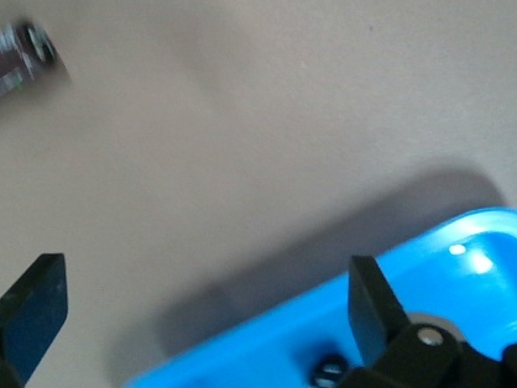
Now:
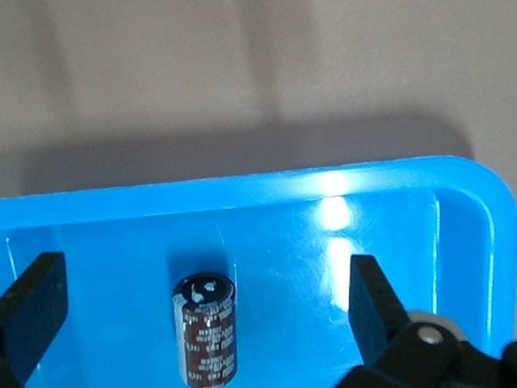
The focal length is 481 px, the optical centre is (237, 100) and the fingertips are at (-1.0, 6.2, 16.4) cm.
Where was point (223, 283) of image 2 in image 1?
[343, 363]
